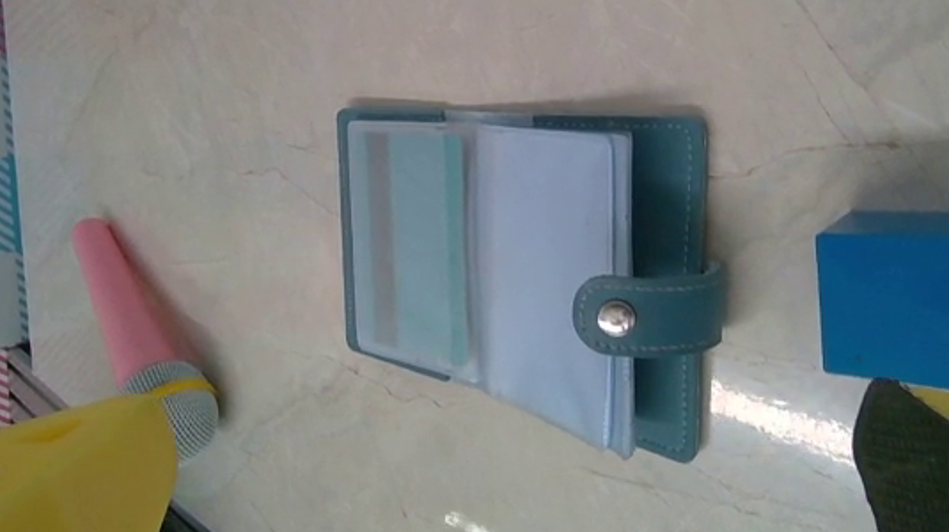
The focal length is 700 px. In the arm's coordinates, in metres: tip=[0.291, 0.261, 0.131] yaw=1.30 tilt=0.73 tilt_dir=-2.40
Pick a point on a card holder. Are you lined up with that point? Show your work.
Card holder: pixel (676, 297)
Spot straight below the gripper: (788, 259)
Gap right in the image ≈ -0.020 m
Gap up in the image ≈ -0.008 m
Image right, in the arm's axes = (cos(yaw), sin(yaw)) = (cos(1.30), sin(1.30)) = (0.267, 0.964)
Image up, in the arm's axes = (-sin(yaw), cos(yaw)) = (-0.964, 0.267)
Move = gap right × image right + gap up × image up = -0.020 × (0.267, 0.964) + (-0.008) × (-0.964, 0.267) = (0.002, -0.021) m
Goal = tip + move = (0.291, 0.261) + (0.002, -0.021) = (0.293, 0.240) m
Length of the move = √(0.002² + (-0.021)²) = 0.021 m
Lined up (within 0.02 m)? 0.021 ≥ 0.02, so no
